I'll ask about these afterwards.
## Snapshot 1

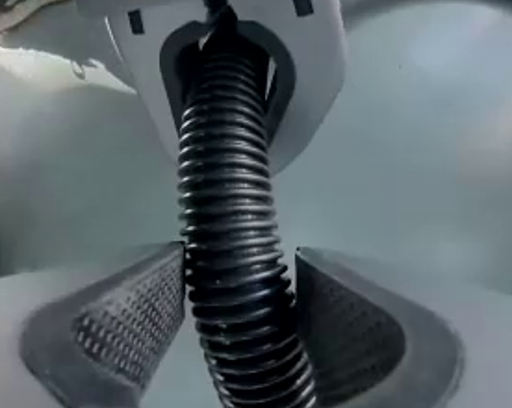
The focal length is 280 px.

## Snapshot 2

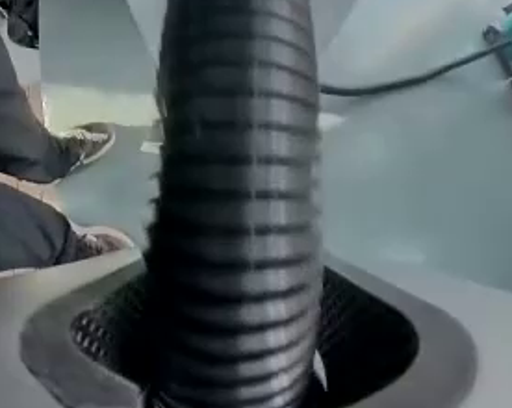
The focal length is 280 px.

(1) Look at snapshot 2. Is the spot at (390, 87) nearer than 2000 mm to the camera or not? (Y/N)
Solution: Y.
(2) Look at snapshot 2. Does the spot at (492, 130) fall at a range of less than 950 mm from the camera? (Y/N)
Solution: N.
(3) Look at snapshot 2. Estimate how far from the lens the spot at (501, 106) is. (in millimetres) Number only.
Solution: 1253
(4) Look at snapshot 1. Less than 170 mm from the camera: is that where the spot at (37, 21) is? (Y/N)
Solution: N.
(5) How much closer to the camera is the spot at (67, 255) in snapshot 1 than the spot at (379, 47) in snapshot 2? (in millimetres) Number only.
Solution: 733
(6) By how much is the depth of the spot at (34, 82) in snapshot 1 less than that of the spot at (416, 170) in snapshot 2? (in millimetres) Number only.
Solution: 726
